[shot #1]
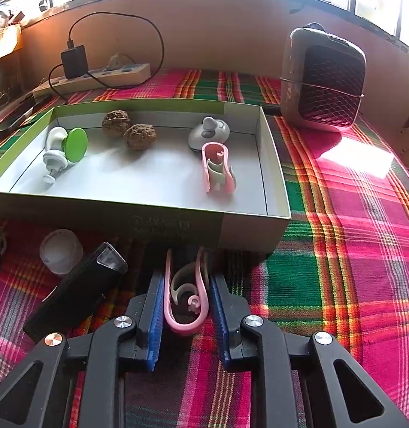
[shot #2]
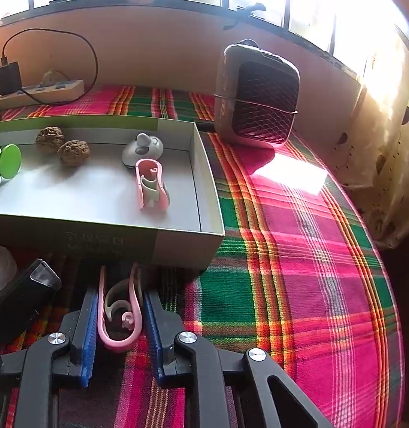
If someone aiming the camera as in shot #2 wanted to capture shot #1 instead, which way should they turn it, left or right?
left
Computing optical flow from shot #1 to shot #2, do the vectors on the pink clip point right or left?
left
